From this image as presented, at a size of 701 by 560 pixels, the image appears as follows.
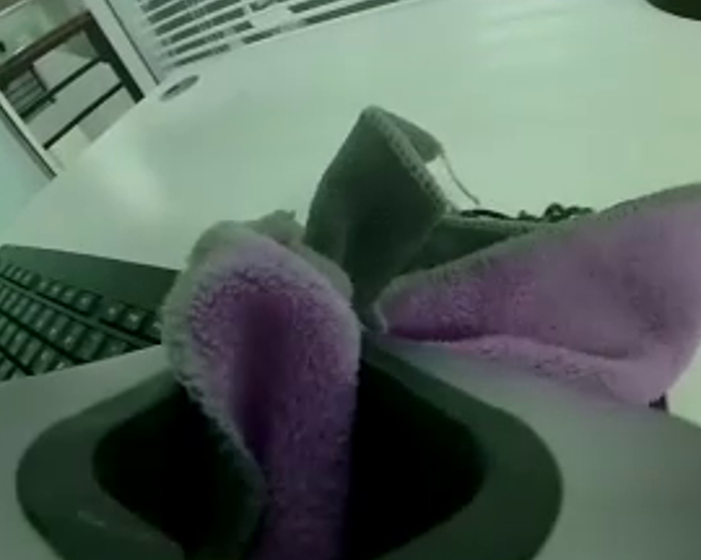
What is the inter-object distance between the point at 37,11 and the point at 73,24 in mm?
2147

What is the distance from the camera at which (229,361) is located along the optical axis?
3.41 inches

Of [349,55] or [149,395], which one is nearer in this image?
[149,395]

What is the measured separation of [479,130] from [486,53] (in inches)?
3.88

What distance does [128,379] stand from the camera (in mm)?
80

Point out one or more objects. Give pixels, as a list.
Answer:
- bunched purple fleece cloth (577, 283)

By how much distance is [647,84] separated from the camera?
0.605 ft

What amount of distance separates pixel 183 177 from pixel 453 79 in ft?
0.76

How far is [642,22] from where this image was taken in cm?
21.3

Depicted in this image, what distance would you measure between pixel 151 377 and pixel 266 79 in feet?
1.25

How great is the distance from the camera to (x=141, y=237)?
10.45 inches

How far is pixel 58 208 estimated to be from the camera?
0.35 meters

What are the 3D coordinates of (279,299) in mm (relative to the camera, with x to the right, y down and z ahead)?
(-15, 5, 87)

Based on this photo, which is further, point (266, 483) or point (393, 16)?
point (393, 16)

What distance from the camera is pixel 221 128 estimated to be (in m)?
0.33

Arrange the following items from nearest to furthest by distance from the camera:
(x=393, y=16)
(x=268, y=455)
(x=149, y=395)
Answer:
(x=149, y=395), (x=268, y=455), (x=393, y=16)

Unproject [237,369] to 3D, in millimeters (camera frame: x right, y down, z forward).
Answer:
(-24, 21, 88)

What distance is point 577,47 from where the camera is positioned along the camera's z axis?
22.5cm
